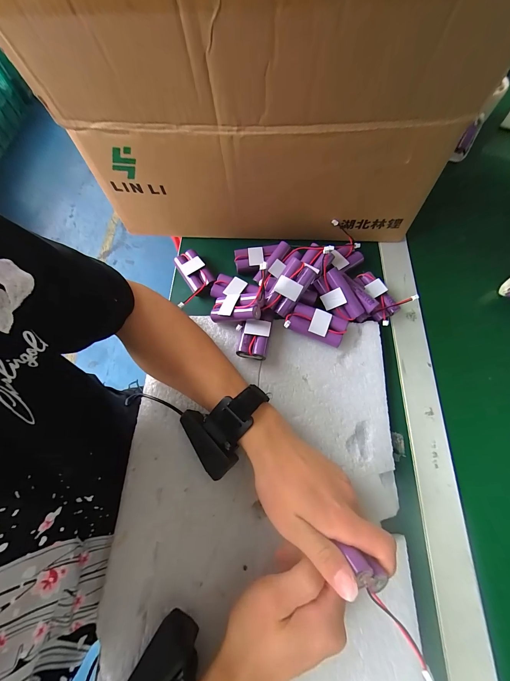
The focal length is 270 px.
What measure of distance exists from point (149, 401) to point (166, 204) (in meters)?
0.253

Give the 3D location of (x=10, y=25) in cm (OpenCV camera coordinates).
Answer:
(-17.9, -23.1, 19.8)

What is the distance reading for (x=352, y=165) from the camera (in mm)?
294

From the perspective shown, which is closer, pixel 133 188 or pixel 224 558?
pixel 224 558

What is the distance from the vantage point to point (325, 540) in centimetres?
19.8

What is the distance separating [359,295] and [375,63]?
0.205 metres

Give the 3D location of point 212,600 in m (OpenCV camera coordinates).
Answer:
(-0.039, 0.234, 0.244)

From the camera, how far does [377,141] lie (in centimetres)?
26.2

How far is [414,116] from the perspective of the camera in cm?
24.3

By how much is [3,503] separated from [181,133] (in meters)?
0.338

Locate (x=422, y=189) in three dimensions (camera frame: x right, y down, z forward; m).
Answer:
(0.195, -0.176, 0.315)

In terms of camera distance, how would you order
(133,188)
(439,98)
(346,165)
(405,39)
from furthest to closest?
(133,188), (346,165), (439,98), (405,39)

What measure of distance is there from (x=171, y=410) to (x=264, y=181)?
0.289 m

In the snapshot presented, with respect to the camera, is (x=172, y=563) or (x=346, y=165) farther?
(x=346, y=165)

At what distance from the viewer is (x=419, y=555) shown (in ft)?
0.840

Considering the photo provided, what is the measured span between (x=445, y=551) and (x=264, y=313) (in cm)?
29.8

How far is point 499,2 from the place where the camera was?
0.584 feet

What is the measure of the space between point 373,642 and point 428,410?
21.7 cm

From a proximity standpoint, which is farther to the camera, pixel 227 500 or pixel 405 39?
pixel 227 500

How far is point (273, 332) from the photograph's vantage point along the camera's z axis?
0.345 metres

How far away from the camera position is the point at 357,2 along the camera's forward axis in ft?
0.544

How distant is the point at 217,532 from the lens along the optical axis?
265 mm

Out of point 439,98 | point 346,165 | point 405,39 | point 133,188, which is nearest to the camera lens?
point 405,39
